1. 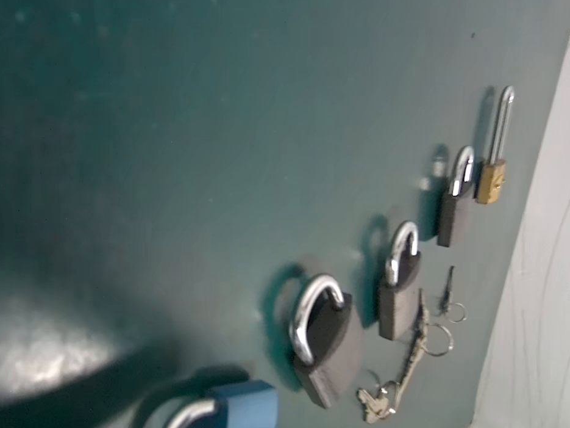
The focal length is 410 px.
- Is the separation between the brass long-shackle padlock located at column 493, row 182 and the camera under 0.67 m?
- Yep.
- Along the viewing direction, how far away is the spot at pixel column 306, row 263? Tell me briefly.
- Roughly 0.140 m.
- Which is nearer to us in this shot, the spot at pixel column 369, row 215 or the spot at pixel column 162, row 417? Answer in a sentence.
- The nearer one is the spot at pixel column 162, row 417.
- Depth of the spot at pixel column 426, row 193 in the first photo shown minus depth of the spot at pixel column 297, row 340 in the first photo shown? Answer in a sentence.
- It's 0.102 m deeper.
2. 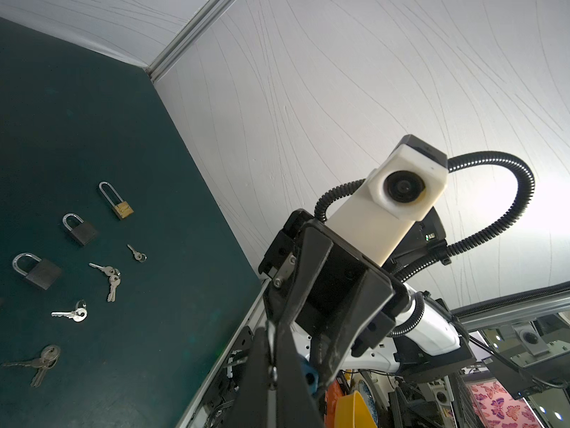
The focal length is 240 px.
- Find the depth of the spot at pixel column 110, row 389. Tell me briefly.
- Around 0.324 m.
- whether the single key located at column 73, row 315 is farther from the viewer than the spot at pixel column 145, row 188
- Nope.
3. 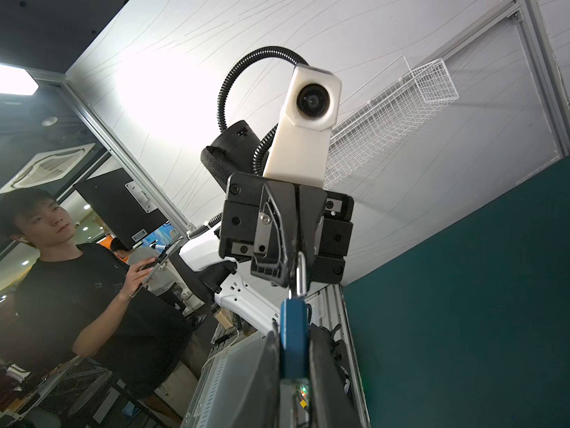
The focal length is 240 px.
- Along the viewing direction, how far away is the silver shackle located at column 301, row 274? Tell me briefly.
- 0.106 m or so.
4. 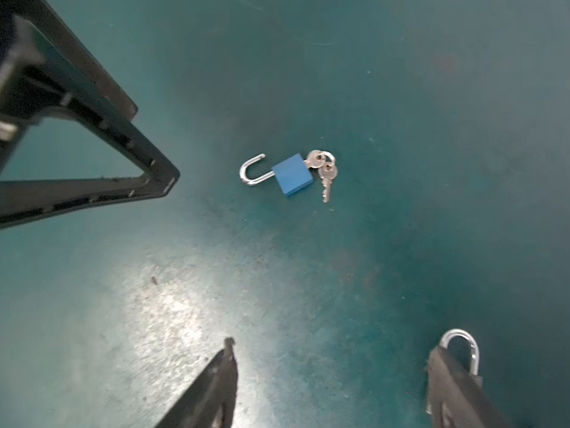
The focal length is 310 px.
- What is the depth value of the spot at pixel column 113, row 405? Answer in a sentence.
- Its depth is about 0.233 m.
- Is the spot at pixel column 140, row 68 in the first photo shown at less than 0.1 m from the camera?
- Yep.
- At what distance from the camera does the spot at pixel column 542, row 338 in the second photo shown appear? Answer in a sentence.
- I'd estimate 0.621 m.
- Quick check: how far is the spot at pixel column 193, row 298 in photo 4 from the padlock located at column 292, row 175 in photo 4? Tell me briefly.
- About 0.109 m apart.
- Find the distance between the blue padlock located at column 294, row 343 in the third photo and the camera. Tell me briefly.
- Estimated at 0.084 m.
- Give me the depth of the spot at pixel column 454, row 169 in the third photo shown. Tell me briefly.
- Somewhere near 0.656 m.
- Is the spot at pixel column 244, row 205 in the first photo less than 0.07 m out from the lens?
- Nope.
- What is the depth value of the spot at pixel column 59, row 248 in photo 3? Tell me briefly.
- Looks like 0.902 m.
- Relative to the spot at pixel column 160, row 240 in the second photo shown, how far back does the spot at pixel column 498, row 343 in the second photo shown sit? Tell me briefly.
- 0.173 m.
